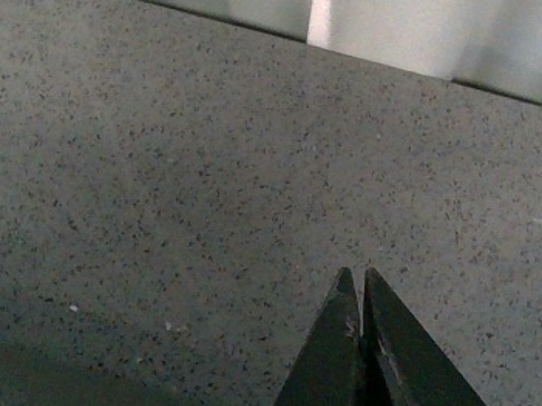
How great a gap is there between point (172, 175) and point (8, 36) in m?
0.15

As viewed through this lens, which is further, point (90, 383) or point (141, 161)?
point (141, 161)

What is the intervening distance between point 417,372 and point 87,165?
0.30 meters

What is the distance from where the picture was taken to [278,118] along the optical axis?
358mm

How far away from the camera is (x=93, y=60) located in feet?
1.23

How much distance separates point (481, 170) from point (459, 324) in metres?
0.09

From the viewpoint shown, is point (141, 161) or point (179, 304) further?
point (141, 161)

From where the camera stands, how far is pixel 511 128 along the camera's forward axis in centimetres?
35.3

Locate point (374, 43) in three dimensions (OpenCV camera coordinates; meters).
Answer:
(0.061, -0.094, 0.356)

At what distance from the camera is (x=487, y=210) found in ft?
1.09

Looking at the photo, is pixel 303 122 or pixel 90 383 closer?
pixel 90 383

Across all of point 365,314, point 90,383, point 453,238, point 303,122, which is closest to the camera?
point 365,314

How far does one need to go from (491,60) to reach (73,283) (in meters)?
0.29

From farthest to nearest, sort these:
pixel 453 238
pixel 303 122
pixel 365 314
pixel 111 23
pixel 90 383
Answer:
pixel 111 23, pixel 303 122, pixel 453 238, pixel 90 383, pixel 365 314

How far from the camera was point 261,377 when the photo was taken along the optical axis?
0.30 meters

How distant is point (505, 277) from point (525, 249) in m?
0.02

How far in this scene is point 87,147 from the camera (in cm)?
35.2

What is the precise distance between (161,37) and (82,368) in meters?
0.20

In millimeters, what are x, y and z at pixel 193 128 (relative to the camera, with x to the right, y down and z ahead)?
(-45, -43, 356)

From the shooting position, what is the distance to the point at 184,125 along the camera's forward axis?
35.7 cm

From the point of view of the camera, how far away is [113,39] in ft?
1.25

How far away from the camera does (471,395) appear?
0.07 metres

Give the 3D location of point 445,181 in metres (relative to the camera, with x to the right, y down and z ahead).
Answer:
(0.097, -0.012, 0.341)
